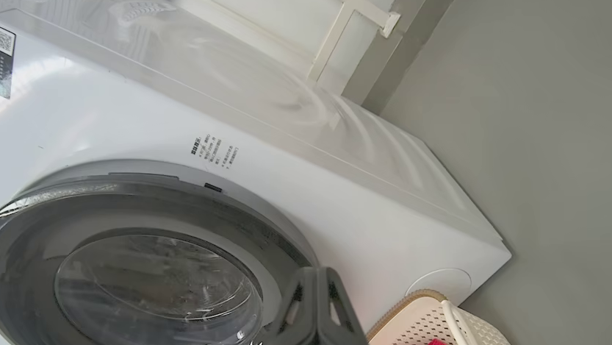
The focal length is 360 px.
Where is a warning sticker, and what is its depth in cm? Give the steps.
Location: (218, 152)
Endpoints: (195, 141), (234, 160)
Span in pixels = √((234 - 195)² + (160 - 141)²) = 43 px
Actual span ≈ 4.6 cm
Depth = focal length · actual span / span in pixels = 360 · 4.6 / 43 = 38.5 cm
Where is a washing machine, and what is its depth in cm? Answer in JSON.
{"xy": [123, 171], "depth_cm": 37.4}
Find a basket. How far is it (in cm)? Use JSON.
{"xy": [424, 318], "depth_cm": 53.7}
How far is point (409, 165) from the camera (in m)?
0.599
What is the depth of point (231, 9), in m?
1.060
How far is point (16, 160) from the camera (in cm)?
39.3
